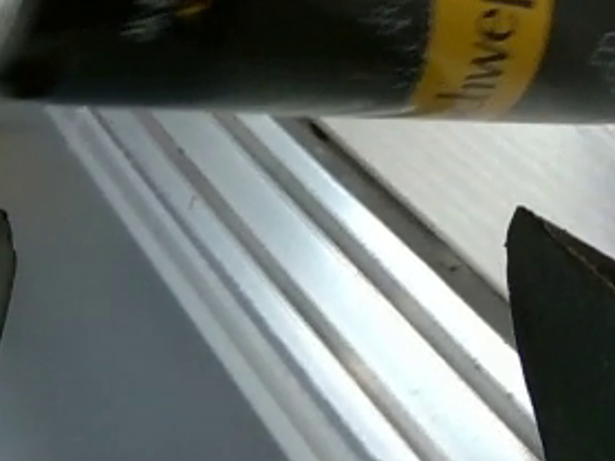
[request] Find the distance between the point at [499, 144] and the camera.
[reply] 218 mm.
[request] Find the distance between the point at [73, 457] and the camera.
[reply] 430 mm.
[request] Find the distance between the point at [263, 274] and the camera.
[reply] 297 mm.
[request] Find the distance between the point at [144, 184] and the camera.
[reply] 352 mm.
[request] Find the distance between the point at [192, 296] and the camera.
[reply] 332 mm.
[request] Find the distance between the point at [338, 148] and the camera.
[reply] 266 mm.
[request] Distance from the point at [499, 144] to the point at [144, 184]?
[reply] 177 mm.
[request] Give me the range from the camera to the point at [367, 166].
[reply] 256 mm.
